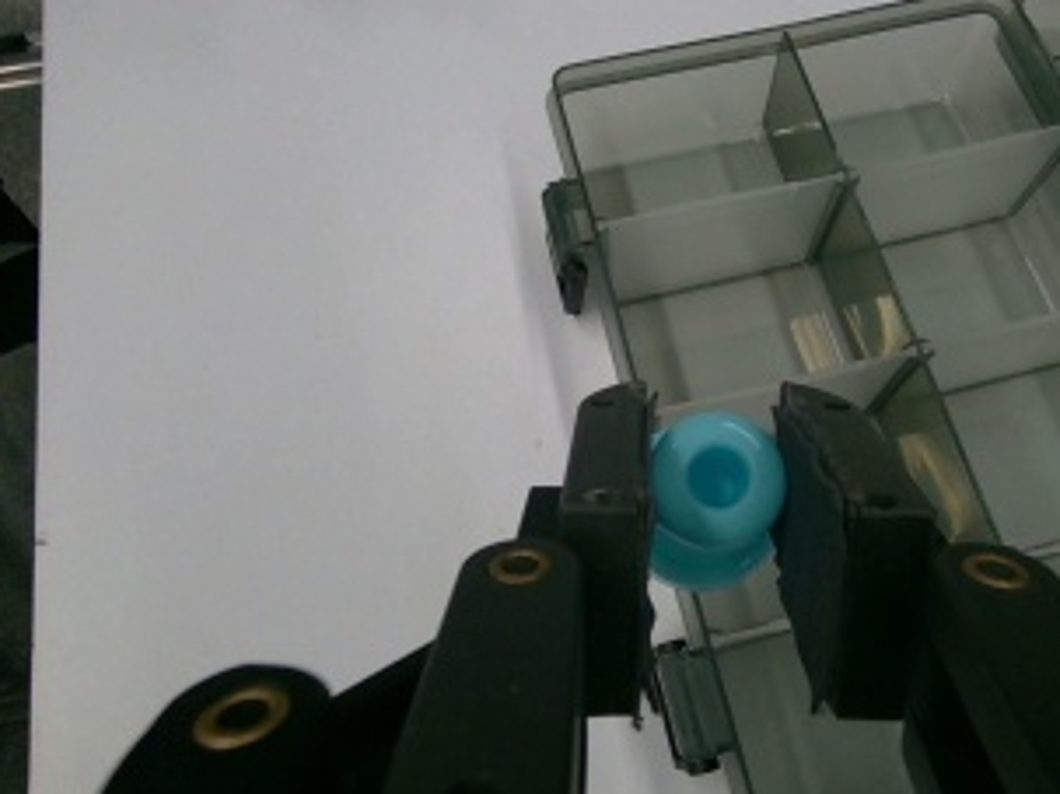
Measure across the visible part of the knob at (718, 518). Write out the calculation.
Real span ~ 2.2 cm
Edge pixels: (718, 410), (718, 585)
Span in the image = 585 - 410 = 175 px
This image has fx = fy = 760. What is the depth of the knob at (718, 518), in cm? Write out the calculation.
Distance = focal length * real span / span in the image = 760 * 2.2 / 175 = 9.6 cm
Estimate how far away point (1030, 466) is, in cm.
20.2
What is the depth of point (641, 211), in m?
0.231
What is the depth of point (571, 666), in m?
0.056
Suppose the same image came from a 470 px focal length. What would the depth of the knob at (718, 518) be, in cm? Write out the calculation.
Distance = focal length * real span / span in the image = 470 * 2.2 / 175 = 5.9 cm
